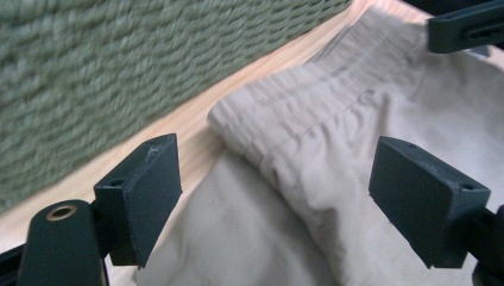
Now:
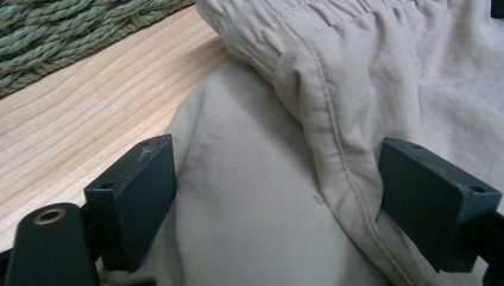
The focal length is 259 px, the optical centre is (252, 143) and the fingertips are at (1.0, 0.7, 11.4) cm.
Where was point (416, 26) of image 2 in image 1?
[350, 128]
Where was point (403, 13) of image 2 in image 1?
[341, 121]
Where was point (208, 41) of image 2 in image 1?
[208, 128]
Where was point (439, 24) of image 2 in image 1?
[367, 123]
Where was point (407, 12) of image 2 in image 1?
[344, 119]
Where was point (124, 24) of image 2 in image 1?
[148, 117]
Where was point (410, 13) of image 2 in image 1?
[346, 119]
